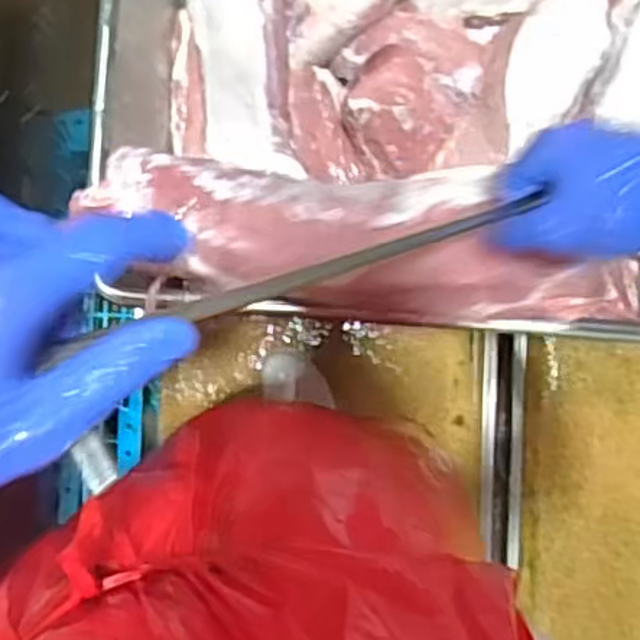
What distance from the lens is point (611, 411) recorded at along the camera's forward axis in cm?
142.2

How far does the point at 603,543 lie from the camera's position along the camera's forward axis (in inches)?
55.46

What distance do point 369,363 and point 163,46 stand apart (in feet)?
2.020

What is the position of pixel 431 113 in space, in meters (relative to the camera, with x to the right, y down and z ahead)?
(0.125, -0.237, 1.012)

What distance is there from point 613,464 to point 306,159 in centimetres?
72.2

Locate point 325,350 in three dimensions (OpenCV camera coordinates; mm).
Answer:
(6, 49, 1423)

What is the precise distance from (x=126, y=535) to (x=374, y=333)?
0.945 meters

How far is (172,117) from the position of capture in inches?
41.32

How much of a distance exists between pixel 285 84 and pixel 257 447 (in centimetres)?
57.8

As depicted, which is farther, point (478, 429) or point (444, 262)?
point (478, 429)

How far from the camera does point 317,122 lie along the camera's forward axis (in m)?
1.054

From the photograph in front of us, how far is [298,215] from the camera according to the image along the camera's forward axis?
0.703m

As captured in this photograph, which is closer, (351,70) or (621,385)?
(351,70)

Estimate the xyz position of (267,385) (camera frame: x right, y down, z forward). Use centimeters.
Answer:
(-8.6, 10.4, 138.4)

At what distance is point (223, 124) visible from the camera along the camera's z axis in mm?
1036

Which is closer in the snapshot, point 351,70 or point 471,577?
point 471,577

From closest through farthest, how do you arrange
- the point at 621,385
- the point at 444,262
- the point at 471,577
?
the point at 471,577, the point at 444,262, the point at 621,385

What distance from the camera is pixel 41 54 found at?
0.991m

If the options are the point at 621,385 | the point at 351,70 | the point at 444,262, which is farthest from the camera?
the point at 621,385

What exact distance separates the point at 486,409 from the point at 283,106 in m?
0.621

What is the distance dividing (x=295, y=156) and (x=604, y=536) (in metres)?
0.792

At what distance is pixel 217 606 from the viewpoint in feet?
1.213

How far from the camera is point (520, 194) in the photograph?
0.534 m
